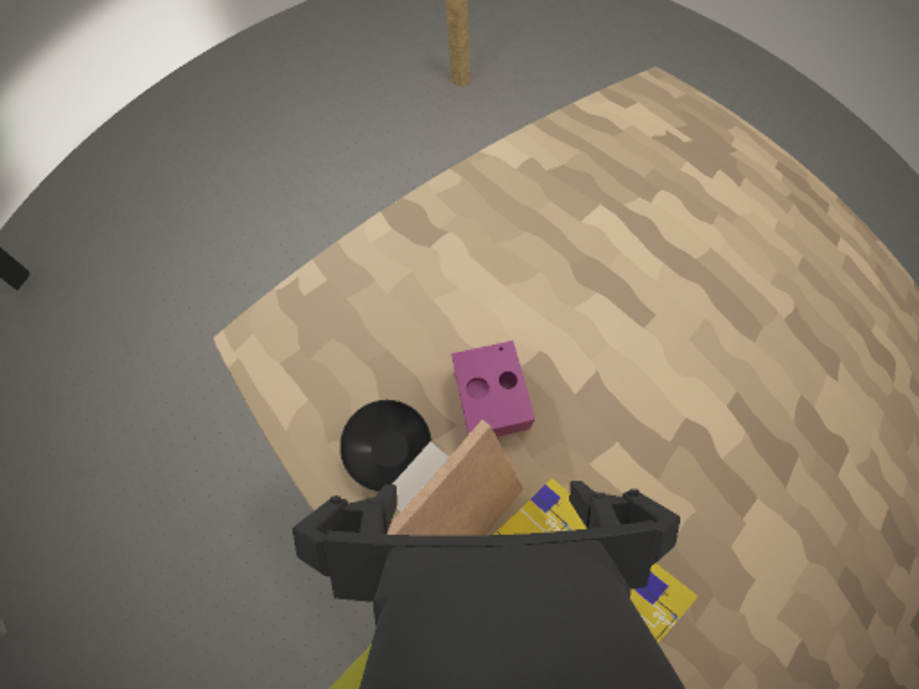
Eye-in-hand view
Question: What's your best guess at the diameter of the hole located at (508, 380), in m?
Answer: 0.020

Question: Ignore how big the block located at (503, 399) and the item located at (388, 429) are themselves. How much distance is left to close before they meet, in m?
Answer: 0.040

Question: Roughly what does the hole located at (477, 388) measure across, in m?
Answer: 0.025

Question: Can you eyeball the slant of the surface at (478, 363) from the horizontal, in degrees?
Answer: 0

